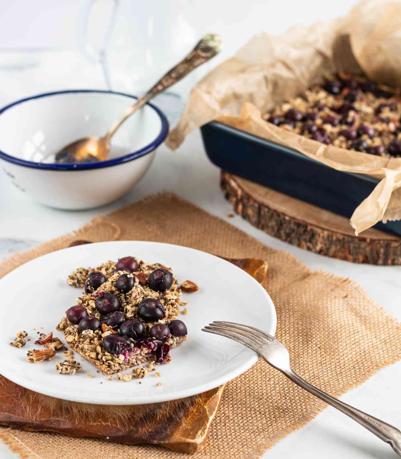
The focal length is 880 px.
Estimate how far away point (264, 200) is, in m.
0.673
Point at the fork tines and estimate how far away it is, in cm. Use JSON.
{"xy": [240, 334], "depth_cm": 50.6}
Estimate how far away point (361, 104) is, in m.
0.791
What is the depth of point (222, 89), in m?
0.733
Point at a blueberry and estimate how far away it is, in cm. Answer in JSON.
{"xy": [116, 344], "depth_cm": 49.4}
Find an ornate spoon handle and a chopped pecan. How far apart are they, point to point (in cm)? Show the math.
Ornate spoon handle: pixel (176, 74), depth ≈ 71.3 cm
Chopped pecan: pixel (40, 355), depth ≈ 50.1 cm
Difference across the image ≈ 20.9 cm
Depth difference = 71.3 - 50.1 = 21.2 cm
Distance = sqrt(difference across the image^2 + depth difference^2) = sqrt(20.9^2 + 21.2^2) = 29.8 cm
